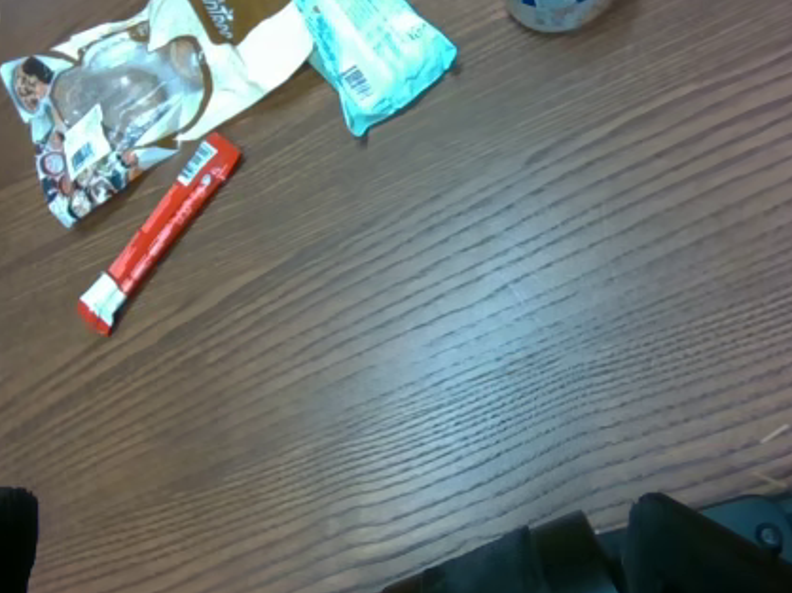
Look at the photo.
What translation, sideways and vertical only, points the jaws at the packet at (131, 89)? Answer: Left: 0.15 meters and up: 0.02 meters.
How much space is there between your fingertips and the barcode label at (207, 150)? Answer: About 0.37 meters.
By how much should the gripper move forward to bring its tips level with the packet at (131, 89)? Answer: About 0.39 meters.
